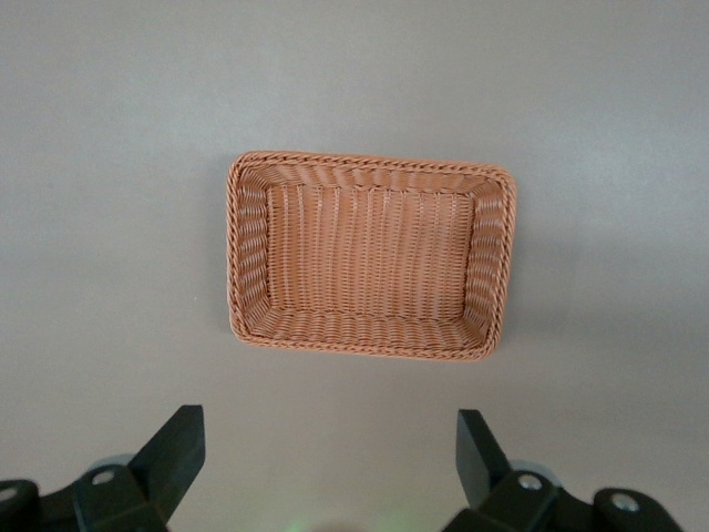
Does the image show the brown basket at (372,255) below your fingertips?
no

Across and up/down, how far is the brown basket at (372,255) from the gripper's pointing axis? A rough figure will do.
right: 3 cm, then up: 5 cm

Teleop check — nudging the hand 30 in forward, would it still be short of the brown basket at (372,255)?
no

